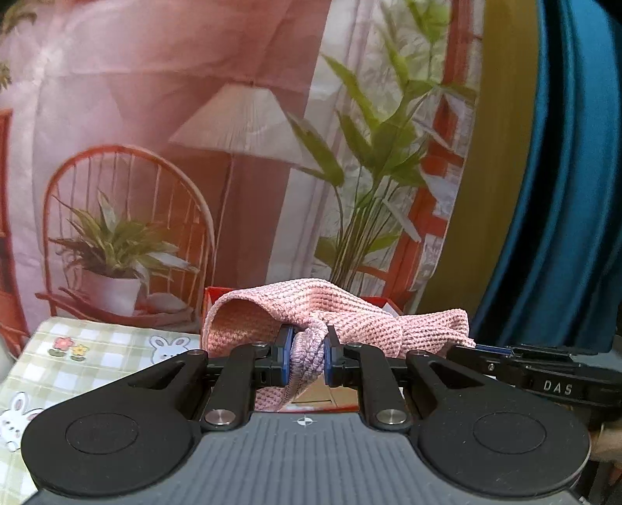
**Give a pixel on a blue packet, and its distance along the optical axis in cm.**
no blue packet in view

**I wonder if the pink knitted cloth at (350,311) is further away from the camera than the surface at (130,51).**
no

